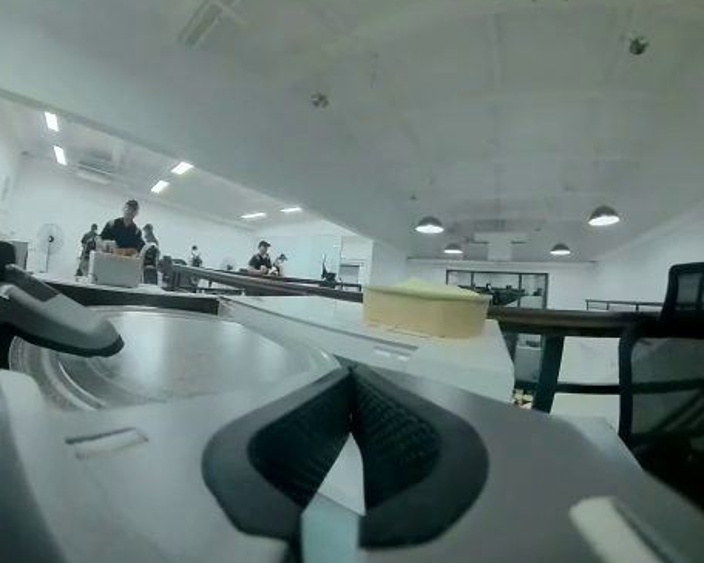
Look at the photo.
Query: what is distance of point (459, 164) to the camera
Tell me briefly.
Result: 10.5 ft, roughly.
Query: Determine the distance from point (277, 176) to point (459, 164). Tell me briefly.
Result: Just about 9.2 ft.
Query: Depth comparison between point (207, 71) and point (423, 128): which is farther? Tell me briefly.
Result: It would be point (423, 128).
Query: Distance of point (547, 391) from the lens? Tell me briefly.
Result: It's about 2.0 ft away.
Query: What is the depth value of point (186, 90)? Tell me briefly.
Result: Estimated at 5.6 ft.
Query: What's the as-the-crow-flies distance from point (207, 71) to point (547, 391)? Tell me briefly.
Result: It's about 11.9 ft.
Query: From where this photo was taken, how far away is point (277, 176)? Tell me briefly.
Result: Approximately 9.9 ft.
